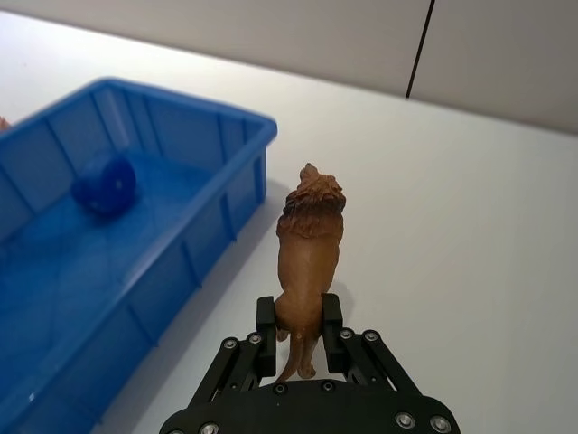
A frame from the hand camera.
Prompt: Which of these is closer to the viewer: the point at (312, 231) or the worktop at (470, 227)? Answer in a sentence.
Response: Checking the point at (312, 231) against the worktop at (470, 227), the one with less depth is the point at (312, 231).

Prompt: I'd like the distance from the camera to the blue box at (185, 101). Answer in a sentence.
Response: The blue box at (185, 101) has a depth from the camera of 29.1 cm.

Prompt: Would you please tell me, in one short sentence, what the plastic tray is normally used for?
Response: It is normally used for holding or storing things.

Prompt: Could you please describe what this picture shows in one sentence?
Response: A black gripper holds a brown toy lion over a white surface, beside a blue plastic tray with a rounded blue object inside.

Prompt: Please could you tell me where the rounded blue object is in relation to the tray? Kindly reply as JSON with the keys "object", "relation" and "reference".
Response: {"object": "rounded blue object", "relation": "in", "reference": "tray"}

